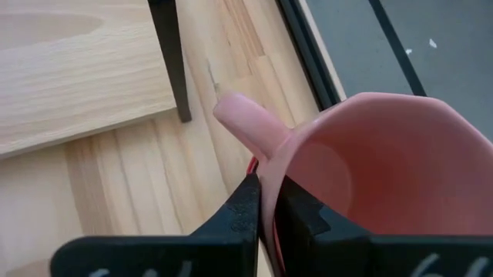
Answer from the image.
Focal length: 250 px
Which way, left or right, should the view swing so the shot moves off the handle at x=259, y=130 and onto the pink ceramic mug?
right
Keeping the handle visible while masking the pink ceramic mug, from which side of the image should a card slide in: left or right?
right
